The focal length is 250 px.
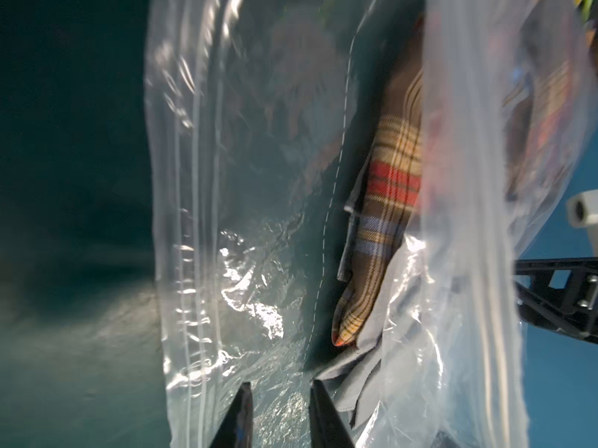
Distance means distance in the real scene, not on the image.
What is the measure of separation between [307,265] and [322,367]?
100mm

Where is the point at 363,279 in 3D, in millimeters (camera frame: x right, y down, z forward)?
(41, 34, 165)

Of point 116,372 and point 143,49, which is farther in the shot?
point 116,372

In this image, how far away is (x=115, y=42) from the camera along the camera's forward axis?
7.5 centimetres

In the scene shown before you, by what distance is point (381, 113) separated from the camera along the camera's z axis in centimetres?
14.4

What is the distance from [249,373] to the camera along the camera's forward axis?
0.156m

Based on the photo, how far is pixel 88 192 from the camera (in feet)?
0.268

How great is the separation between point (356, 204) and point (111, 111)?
0.130 meters

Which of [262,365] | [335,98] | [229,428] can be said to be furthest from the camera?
[262,365]

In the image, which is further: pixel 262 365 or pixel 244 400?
pixel 262 365

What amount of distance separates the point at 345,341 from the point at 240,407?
11.7 cm

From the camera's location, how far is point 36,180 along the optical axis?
0.239 ft

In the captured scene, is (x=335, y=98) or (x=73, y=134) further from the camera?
(x=335, y=98)

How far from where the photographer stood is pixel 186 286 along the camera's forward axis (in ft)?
0.372

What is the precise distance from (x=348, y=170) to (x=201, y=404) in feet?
0.507

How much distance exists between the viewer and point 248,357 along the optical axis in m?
0.152

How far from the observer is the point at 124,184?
87mm

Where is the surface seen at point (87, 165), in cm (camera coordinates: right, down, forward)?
(-7.0, -1.8, 7.9)

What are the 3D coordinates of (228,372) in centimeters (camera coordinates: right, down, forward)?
(-4.2, 8.3, 14.5)

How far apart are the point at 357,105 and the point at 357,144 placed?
1.9 centimetres

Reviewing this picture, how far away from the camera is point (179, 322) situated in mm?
117

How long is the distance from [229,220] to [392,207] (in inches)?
3.74

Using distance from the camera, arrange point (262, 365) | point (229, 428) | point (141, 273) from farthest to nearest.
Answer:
point (262, 365), point (141, 273), point (229, 428)
